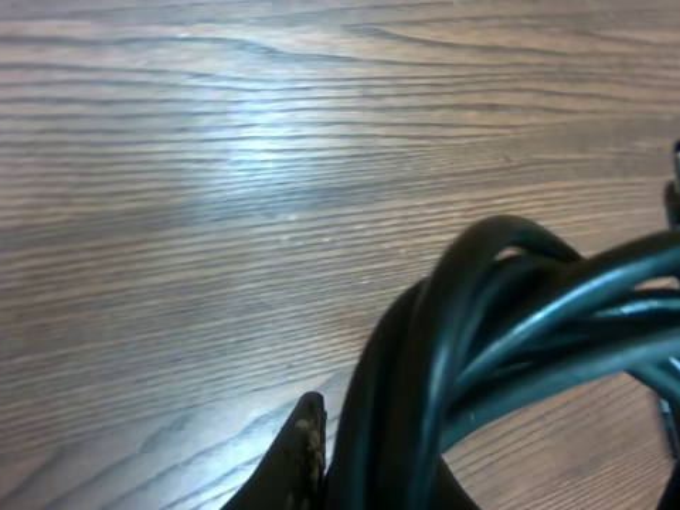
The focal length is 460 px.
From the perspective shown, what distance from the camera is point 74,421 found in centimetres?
19.3

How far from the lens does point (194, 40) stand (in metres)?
0.19

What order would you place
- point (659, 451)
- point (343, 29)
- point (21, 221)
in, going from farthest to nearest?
1. point (659, 451)
2. point (343, 29)
3. point (21, 221)

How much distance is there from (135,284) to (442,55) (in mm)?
182

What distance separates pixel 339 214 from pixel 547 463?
212 millimetres

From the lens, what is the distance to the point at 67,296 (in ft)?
0.61

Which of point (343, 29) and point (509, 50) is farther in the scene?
point (509, 50)

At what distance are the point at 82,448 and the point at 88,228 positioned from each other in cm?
9.1

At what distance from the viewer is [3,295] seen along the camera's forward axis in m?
0.18

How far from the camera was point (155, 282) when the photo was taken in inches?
7.78

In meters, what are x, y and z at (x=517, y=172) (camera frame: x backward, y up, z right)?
(-0.254, 0.047, 0.100)

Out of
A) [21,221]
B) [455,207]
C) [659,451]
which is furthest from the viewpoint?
[659,451]

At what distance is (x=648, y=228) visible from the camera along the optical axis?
295 millimetres

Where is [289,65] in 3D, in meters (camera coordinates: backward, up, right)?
(-0.207, 0.084, -0.022)

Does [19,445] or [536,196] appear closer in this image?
[19,445]

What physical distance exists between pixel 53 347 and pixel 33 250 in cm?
3.9

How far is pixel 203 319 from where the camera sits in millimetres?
206

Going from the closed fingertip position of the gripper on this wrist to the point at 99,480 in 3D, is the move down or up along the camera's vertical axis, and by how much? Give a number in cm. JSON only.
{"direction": "down", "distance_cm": 6.2}

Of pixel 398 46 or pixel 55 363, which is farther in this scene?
pixel 398 46

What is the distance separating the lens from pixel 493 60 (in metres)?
0.24

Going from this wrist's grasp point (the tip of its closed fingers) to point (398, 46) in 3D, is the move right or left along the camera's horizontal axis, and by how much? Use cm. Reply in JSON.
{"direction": "right", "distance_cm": 2.5}

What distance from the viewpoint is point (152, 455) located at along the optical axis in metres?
0.20

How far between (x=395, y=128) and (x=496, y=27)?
82 mm

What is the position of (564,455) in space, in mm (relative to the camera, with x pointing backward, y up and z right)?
(-290, -130, 146)

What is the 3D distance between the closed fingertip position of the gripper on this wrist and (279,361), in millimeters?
130

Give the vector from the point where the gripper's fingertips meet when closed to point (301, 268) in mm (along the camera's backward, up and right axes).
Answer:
(-123, 28, -22)

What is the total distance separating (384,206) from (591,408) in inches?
7.95
